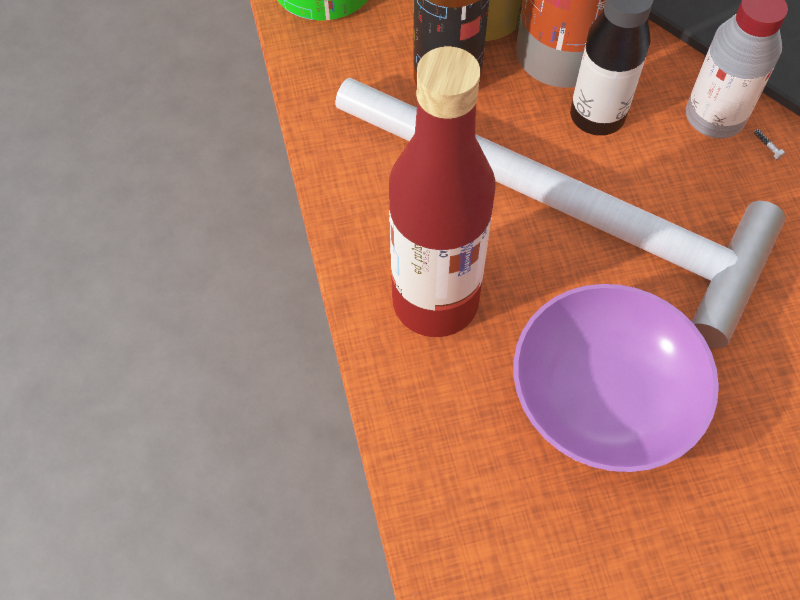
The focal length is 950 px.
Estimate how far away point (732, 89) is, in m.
0.670
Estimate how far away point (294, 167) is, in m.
0.708
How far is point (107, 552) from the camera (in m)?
1.304
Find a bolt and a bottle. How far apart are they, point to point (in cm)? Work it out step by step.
Bolt: pixel (770, 145), depth ≈ 70.7 cm
Bottle: pixel (737, 68), depth ≈ 65.2 cm
Offset across the image ≈ 6.2 cm
Depth offset = 70.7 − 65.2 = 5.5 cm
Total distance = √(offset across the image² + depth offset²) = √(6.2² + 5.5²) = 8.3 cm
